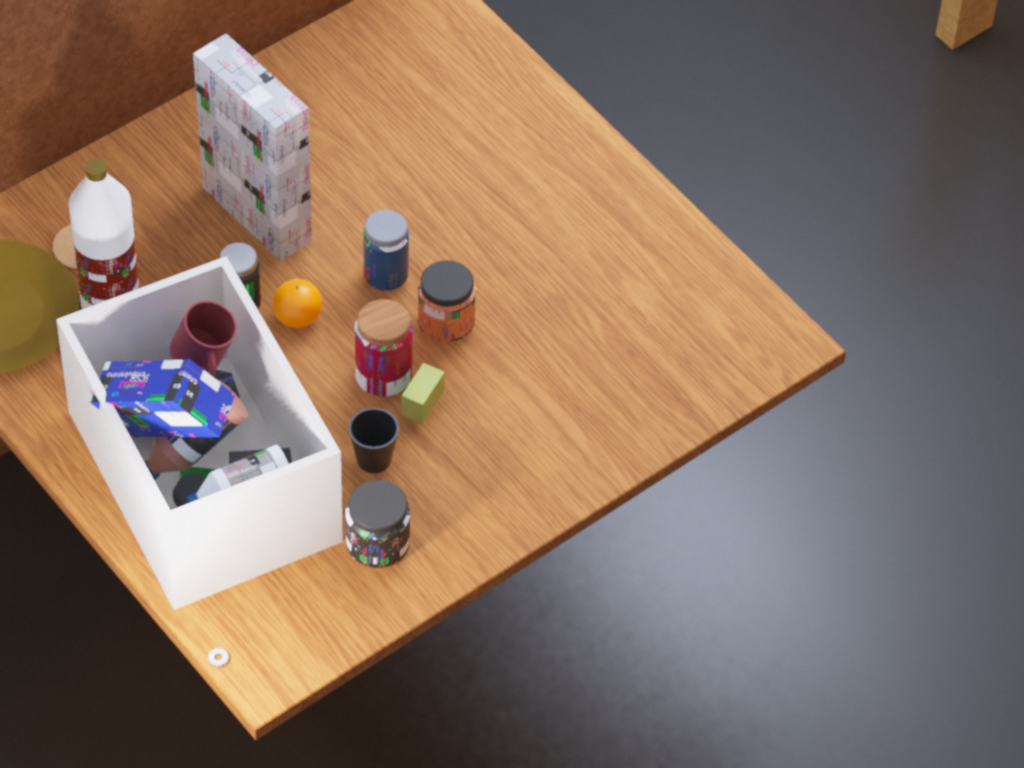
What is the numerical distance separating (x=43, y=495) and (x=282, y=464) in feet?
3.513

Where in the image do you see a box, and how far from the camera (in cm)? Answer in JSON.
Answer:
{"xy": [254, 146], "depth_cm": 488.5}

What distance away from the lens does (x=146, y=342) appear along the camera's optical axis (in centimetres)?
480.4

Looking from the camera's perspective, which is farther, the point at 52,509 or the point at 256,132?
the point at 52,509

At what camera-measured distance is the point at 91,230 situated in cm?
478.2

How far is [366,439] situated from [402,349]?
140 millimetres

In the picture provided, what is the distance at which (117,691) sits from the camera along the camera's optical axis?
5323 millimetres

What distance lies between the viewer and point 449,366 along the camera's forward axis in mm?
4932

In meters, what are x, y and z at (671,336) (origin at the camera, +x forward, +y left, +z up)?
(4.977, -0.238, 0.071)

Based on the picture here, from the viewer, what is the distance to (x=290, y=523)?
15.225 ft

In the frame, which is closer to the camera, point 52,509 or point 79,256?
point 79,256

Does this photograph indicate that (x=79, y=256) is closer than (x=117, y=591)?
Yes

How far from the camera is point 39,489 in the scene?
5550mm

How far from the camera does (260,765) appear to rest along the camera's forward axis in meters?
5.250

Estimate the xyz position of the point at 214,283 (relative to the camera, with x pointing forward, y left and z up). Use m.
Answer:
(4.775, 0.425, 0.144)

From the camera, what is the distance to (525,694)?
17.525 feet

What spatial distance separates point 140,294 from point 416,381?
0.427 metres

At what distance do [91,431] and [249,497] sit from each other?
332 millimetres
